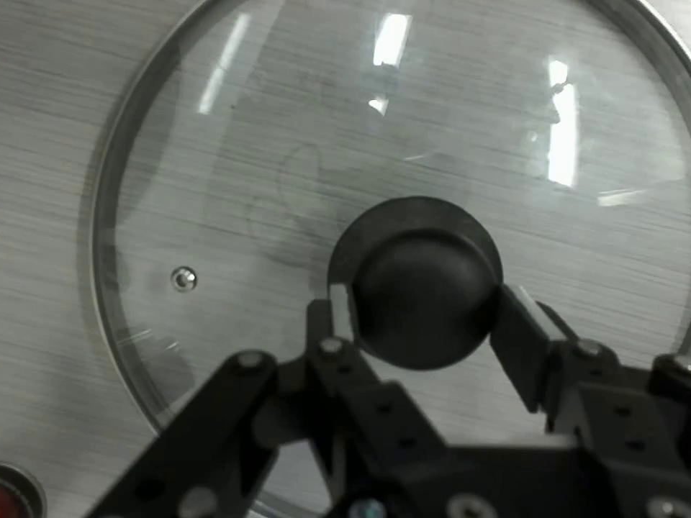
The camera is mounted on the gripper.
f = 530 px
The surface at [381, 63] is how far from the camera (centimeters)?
19.9 centimeters
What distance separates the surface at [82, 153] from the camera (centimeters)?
20.7 centimeters
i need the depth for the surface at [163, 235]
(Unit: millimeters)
214 millimeters
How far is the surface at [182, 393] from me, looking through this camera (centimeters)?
22.9 centimeters
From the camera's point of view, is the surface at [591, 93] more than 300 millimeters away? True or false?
false
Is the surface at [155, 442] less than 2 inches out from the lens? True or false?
false
